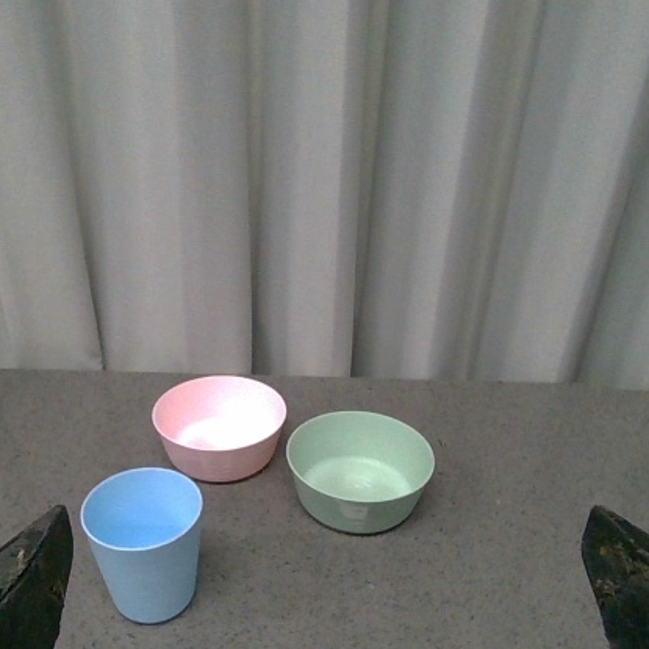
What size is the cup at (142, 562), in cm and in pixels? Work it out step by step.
Actual size ≈ 10.2 cm
Edge pixels: (142, 468), (142, 623)
Apparent size = 623 - 468 = 155 px
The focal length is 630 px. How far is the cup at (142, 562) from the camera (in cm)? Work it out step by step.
Distance from the camera = focal length × actual size / apparent size = 630 × 10.2 / 155 = 41.5 cm
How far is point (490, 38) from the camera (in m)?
0.53
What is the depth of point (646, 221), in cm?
63.8
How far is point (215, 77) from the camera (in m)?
0.55
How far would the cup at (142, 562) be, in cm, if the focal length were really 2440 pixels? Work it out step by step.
Distance from the camera = focal length × actual size / apparent size = 2440 × 10.2 / 155 = 160.6 cm
